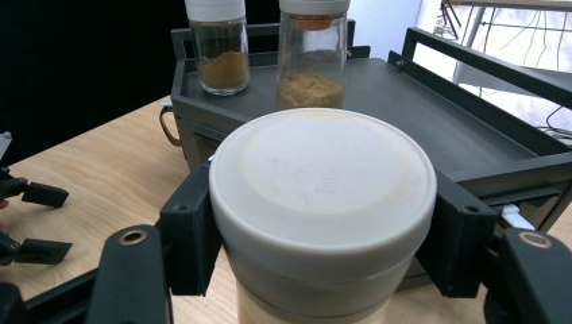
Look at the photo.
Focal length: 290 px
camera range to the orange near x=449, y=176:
Orange not found.
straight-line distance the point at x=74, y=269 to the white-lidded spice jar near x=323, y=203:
31 centimetres.
